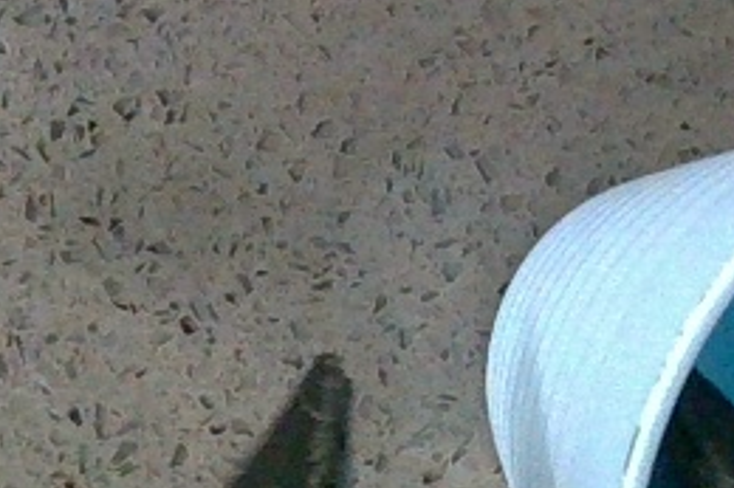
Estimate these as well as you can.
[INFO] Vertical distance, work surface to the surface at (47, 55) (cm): 0.0
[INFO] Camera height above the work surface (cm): 15.6
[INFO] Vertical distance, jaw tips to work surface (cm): 5.9
